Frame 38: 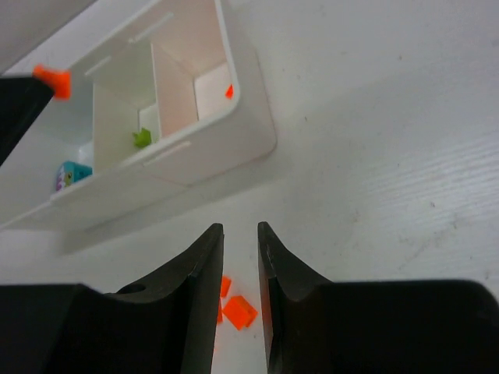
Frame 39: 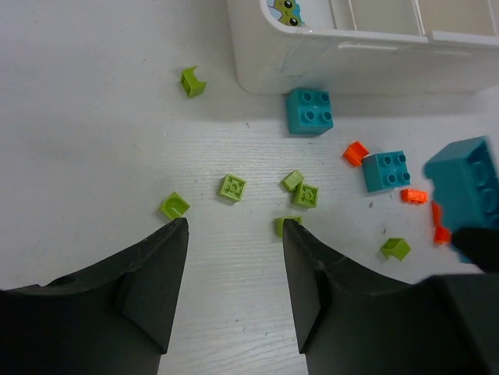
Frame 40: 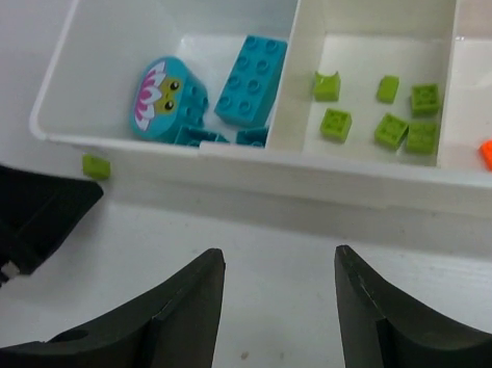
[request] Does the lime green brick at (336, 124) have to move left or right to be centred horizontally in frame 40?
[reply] Left.
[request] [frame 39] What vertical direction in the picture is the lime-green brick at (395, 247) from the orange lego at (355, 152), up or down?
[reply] Down.
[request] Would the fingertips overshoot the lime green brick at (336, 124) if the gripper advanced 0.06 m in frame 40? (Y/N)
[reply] N.
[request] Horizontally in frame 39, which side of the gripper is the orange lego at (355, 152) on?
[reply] Right.
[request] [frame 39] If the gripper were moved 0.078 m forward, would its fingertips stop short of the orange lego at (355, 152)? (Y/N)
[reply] Y.
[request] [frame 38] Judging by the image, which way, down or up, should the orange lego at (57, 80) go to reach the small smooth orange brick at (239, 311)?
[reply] Down.
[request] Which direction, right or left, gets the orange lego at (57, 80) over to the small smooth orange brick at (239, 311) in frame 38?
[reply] Right.
